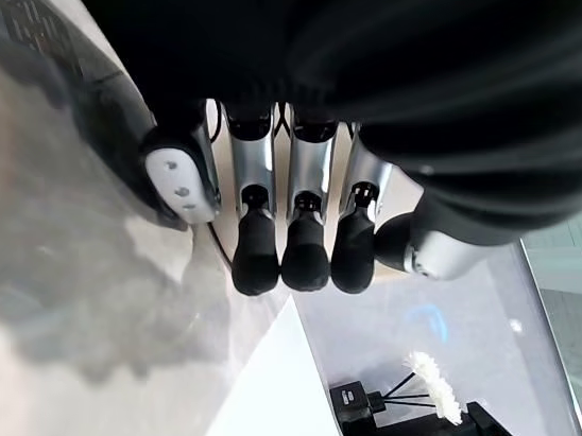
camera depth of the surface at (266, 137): 12cm
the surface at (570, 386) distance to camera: 47cm
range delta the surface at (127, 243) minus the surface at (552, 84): 4cm
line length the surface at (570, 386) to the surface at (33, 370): 65cm
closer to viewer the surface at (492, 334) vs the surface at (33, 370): the surface at (33, 370)
